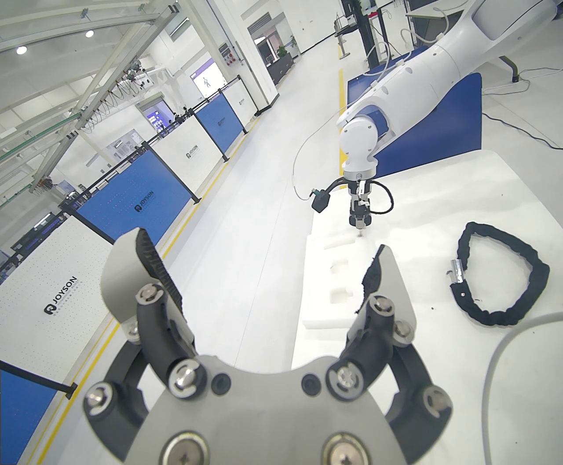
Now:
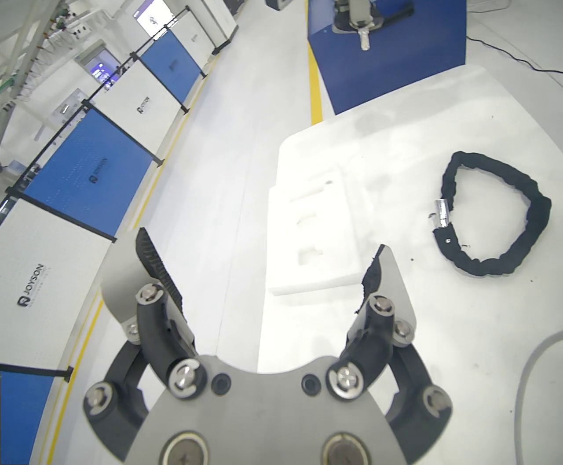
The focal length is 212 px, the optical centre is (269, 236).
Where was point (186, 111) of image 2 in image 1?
[226, 160]
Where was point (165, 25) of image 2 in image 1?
[219, 89]
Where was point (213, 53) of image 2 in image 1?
[256, 115]
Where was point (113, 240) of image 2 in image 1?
hidden
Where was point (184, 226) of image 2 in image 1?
[211, 260]
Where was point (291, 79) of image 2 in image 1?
[323, 143]
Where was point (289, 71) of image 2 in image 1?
[321, 136]
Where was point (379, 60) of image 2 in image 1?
[405, 142]
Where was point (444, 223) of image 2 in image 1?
[459, 280]
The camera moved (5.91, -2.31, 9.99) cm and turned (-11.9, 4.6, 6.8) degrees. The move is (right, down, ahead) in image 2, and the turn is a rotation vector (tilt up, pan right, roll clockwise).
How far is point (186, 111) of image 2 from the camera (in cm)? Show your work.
In image 1: (226, 160)
Lens distortion: small
Without the rotation = (226, 160) rotated by (11.9, -4.6, -6.8) degrees = (190, 111)
Parallax in x = 190 − 186 = 4 px, too small to triangulate
Estimated depth ≈ 393.5 cm
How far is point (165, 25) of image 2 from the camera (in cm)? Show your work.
In image 1: (219, 89)
Lens distortion: too large to triangulate
Estimated depth ≈ 377.0 cm
